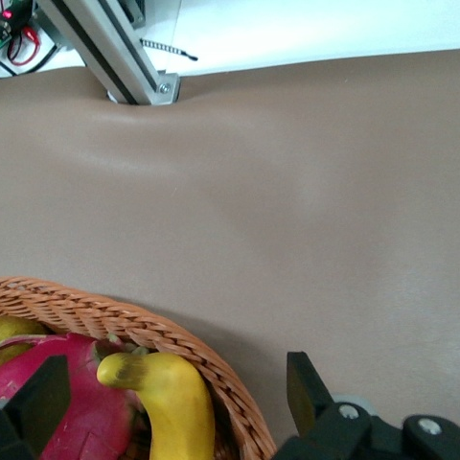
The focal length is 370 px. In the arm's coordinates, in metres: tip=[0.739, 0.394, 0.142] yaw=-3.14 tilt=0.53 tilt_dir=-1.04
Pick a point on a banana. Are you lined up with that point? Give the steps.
Banana: at (174, 408)
Going straight down, the gripper lands at: (221, 364)
Error right in the image ≈ -0.027 m
Error up in the image ≈ -0.025 m
Image right, in the arm's axes = (cos(yaw), sin(yaw)) = (cos(-3.14), sin(-3.14)) = (-1.000, -0.002)
Image up, in the arm's axes = (-sin(yaw), cos(yaw)) = (0.002, -1.000)
Move = error right × image right + error up × image up = -0.027 × (-1.000, -0.002) + (-0.025) × (0.002, -1.000) = (0.027, 0.025) m
Goal = tip + move = (0.739, 0.394) + (0.027, 0.025) = (0.766, 0.419) m
Distance to move = √(0.027² + 0.025²) = 0.037 m
Lined up (within 0.02 m)? 0.037 ≥ 0.02, so no
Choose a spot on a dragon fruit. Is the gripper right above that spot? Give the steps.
Dragon fruit: at (94, 414)
Going straight down, the gripper lands at: (221, 364)
Error right in the image ≈ -0.076 m
Error up in the image ≈ -0.029 m
Image right, in the arm's axes = (cos(yaw), sin(yaw)) = (cos(-3.14), sin(-3.14)) = (-1.000, -0.002)
Image up, in the arm's axes = (-sin(yaw), cos(yaw)) = (0.002, -1.000)
Move = error right × image right + error up × image up = -0.076 × (-1.000, -0.002) + (-0.029) × (0.002, -1.000) = (0.076, 0.029) m
Goal = tip + move = (0.739, 0.394) + (0.076, 0.029) = (0.815, 0.423) m
Distance to move = √(0.076² + 0.029²) = 0.081 m
Lined up (within 0.02 m)? 0.081 ≥ 0.02, so no
